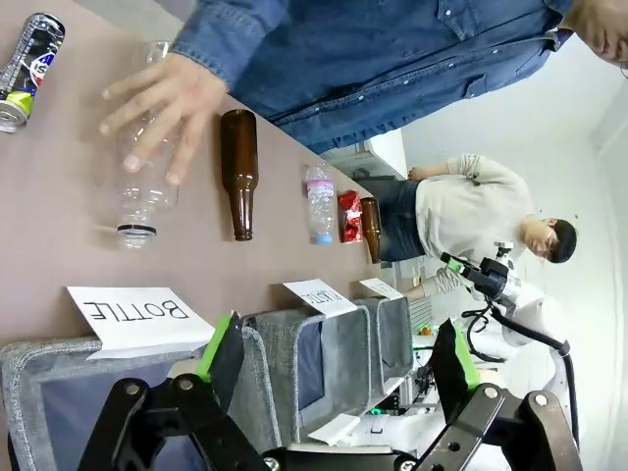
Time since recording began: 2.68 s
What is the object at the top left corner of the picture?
A drink can
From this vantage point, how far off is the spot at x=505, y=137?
Roughly 2.97 meters.
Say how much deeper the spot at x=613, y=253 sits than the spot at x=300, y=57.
1.97 meters behind.
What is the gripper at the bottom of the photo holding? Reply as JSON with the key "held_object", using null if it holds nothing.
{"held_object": null}
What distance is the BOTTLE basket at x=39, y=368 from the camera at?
The depth is 0.24 meters.
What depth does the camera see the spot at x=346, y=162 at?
Approximately 1.59 meters.
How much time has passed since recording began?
2.68 seconds have passed since recording began.
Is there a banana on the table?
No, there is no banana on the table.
